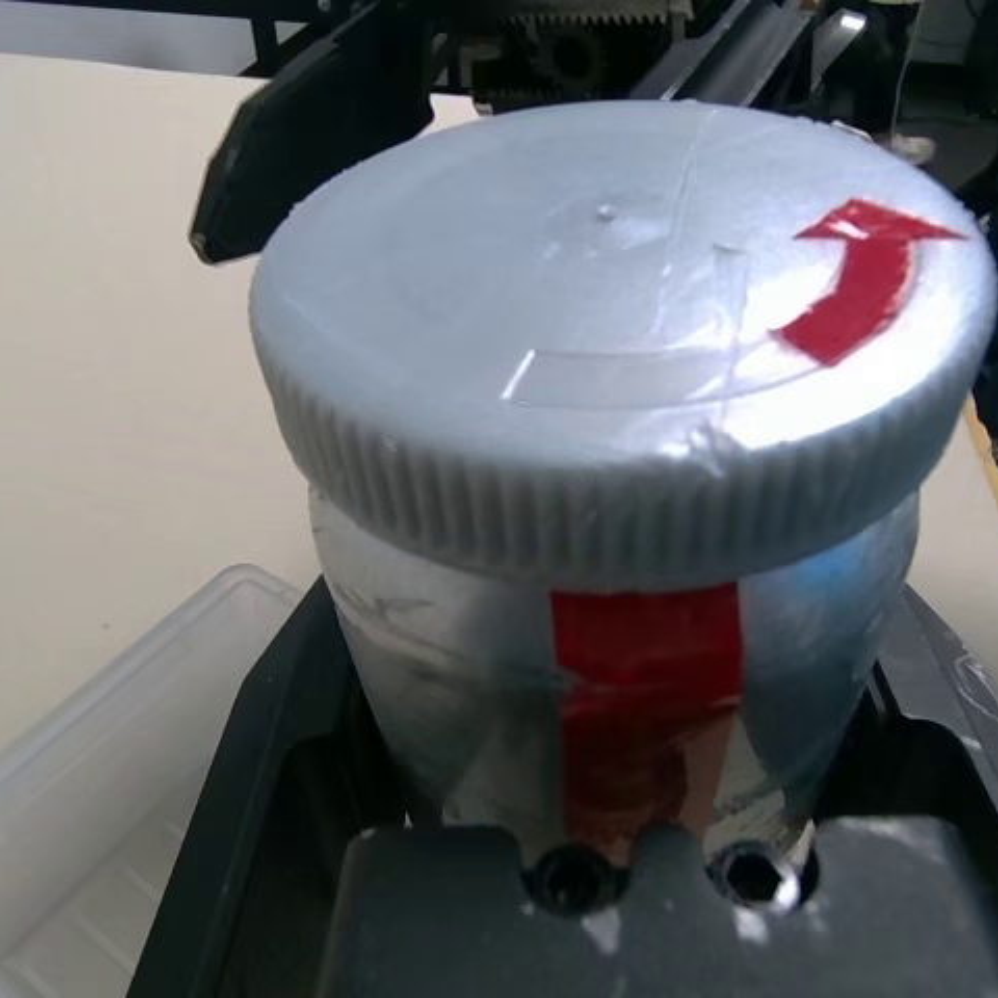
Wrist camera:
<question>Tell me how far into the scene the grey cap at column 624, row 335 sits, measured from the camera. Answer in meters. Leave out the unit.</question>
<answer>0.06</answer>
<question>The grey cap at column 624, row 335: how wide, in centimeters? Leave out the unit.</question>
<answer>5</answer>
